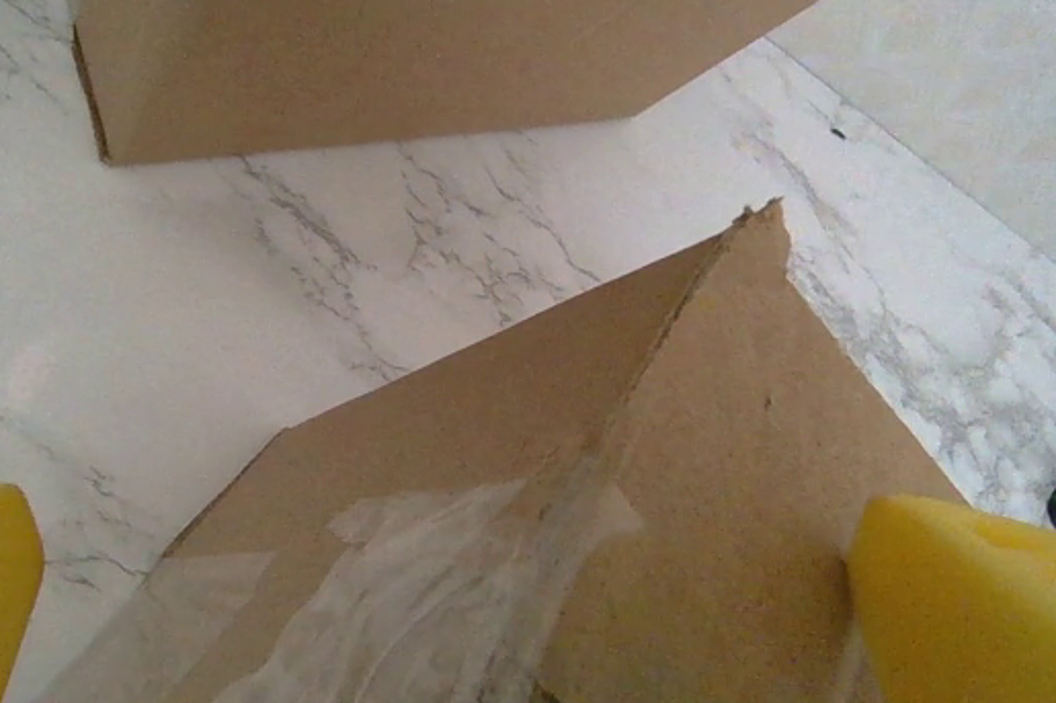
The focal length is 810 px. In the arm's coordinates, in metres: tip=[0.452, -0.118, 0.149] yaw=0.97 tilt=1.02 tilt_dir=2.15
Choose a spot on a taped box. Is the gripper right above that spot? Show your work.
Taped box: at (552, 554)
Where the gripper would land: (442, 533)
Error right in the image ≈ -0.003 m
Error up in the image ≈ -0.003 m
Image right, in the arm's axes = (cos(yaw), sin(yaw)) = (cos(0.97), sin(0.97)) = (0.565, 0.825)
Image up, in the arm's axes = (-sin(yaw), cos(yaw)) = (-0.825, 0.565)
Move = error right × image right + error up × image up = -0.003 × (0.565, 0.825) + (-0.003) × (-0.825, 0.565) = (0.001, -0.004) m
Goal = tip + move = (0.452, -0.118) + (0.001, -0.004) = (0.453, -0.122) m
Length of the move = √(0.001² + (-0.004)²) = 0.004 m
Lined up (within 0.02 m)? 0.004 < 0.02, so yes
